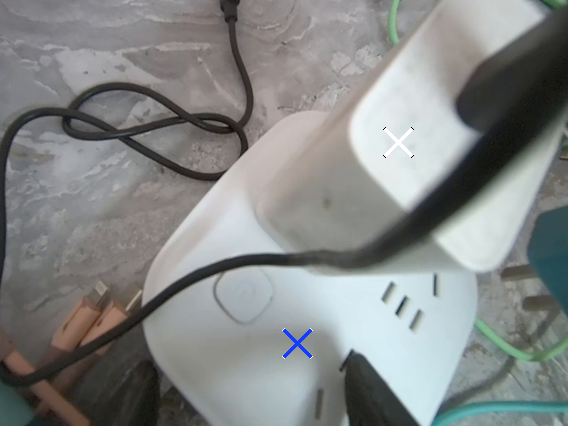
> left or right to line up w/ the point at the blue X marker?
right
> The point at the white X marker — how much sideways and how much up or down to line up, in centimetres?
right 2.4; up 7.1
